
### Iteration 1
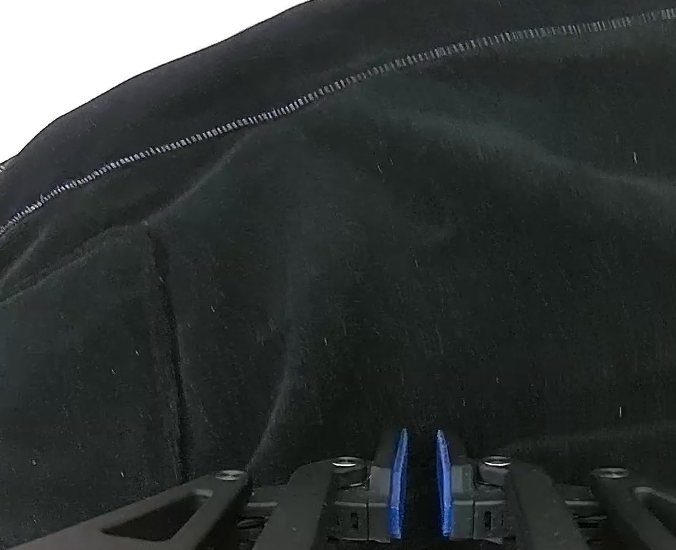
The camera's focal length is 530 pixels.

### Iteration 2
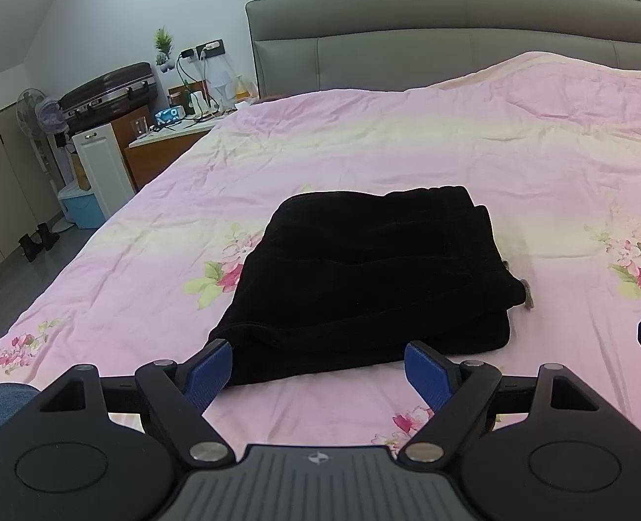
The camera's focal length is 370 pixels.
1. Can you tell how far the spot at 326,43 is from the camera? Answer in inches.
53.2 inches
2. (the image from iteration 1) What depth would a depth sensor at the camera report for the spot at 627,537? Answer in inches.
2.7 inches
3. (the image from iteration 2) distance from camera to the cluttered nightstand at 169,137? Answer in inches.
60.8 inches
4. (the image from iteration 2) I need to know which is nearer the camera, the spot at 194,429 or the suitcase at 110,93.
The spot at 194,429
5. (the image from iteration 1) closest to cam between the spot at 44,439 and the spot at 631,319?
The spot at 631,319
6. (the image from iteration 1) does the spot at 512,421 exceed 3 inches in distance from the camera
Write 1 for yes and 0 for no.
1
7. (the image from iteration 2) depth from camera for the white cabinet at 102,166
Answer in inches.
67.9 inches
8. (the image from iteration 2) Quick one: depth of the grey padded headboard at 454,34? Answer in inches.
46.3 inches
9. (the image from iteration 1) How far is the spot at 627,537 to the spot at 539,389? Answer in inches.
3.1 inches
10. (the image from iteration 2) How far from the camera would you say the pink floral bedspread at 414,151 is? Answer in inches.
30.2 inches
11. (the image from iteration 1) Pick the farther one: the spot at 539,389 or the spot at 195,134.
The spot at 195,134
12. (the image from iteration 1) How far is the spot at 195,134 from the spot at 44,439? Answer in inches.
5.7 inches
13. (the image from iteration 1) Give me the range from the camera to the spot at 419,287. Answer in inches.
6.3 inches
